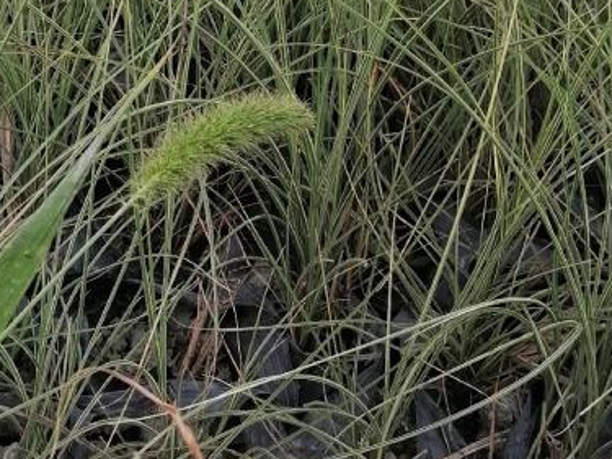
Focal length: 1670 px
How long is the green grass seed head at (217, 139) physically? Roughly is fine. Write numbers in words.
sixty-three millimetres
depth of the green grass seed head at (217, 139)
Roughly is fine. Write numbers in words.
five hundred seventy-two millimetres
